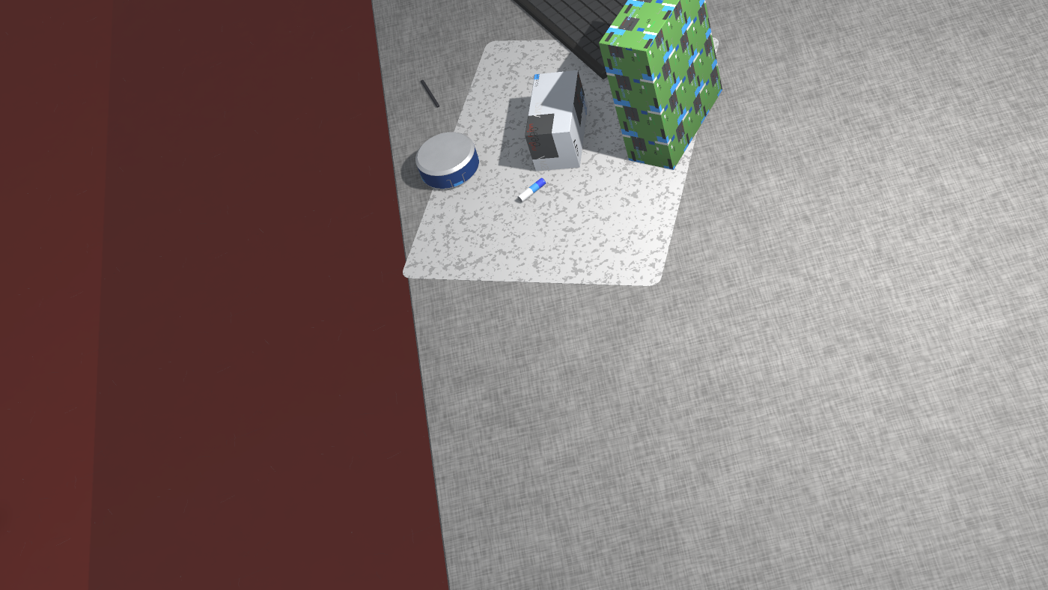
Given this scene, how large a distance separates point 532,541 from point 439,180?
24.02 inches

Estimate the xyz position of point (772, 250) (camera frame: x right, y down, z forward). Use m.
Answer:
(0.315, -0.056, 2.145)

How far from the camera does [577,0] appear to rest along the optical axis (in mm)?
2538

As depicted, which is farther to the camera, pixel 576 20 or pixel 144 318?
pixel 144 318

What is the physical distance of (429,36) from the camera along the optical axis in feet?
8.499

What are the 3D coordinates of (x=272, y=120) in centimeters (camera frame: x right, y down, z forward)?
(-59.7, -41.4, 401.5)

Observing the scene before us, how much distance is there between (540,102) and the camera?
2326mm

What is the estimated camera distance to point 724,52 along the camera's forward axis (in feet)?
7.911

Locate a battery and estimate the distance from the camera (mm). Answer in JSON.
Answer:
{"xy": [531, 189], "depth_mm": 2304}

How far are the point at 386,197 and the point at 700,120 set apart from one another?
153.0 cm

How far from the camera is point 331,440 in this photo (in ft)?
10.903

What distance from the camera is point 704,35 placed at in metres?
2.265

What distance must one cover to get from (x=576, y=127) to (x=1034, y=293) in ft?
2.158

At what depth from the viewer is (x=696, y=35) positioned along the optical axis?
224.4cm

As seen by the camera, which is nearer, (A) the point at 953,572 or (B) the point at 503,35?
(A) the point at 953,572

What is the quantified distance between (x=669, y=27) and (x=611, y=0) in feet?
1.215

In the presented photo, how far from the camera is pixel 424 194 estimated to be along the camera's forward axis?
2.362m

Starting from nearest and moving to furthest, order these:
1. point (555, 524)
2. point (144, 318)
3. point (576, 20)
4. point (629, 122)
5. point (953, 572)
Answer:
point (953, 572), point (555, 524), point (629, 122), point (576, 20), point (144, 318)
